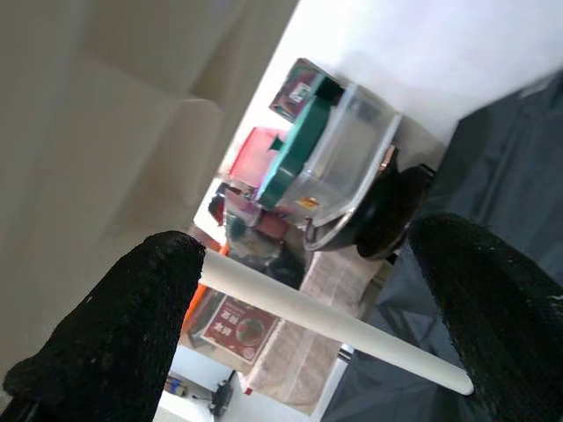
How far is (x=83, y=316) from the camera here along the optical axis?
6.1cm

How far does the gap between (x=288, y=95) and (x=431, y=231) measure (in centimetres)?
97.5

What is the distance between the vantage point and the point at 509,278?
66 mm

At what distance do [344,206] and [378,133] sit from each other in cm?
19.4

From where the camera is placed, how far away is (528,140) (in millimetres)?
544

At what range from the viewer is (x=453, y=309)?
8.3cm

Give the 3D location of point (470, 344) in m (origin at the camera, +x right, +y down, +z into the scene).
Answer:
(0.040, 0.029, 0.076)

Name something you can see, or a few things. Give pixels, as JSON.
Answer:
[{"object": "white leg", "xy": [325, 321]}]

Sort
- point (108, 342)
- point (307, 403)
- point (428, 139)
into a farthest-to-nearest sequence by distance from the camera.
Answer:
point (307, 403) → point (428, 139) → point (108, 342)

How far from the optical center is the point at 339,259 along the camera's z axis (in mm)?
1114

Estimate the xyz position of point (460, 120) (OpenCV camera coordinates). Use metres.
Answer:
(0.380, -0.193, 0.768)

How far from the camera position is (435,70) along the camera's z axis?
706 mm

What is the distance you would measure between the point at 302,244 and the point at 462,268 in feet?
3.614

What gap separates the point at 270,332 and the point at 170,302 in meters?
1.064

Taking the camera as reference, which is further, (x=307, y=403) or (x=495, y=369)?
(x=307, y=403)

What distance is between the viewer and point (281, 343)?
3.462 ft

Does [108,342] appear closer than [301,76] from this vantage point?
Yes

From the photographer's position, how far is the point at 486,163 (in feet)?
1.985
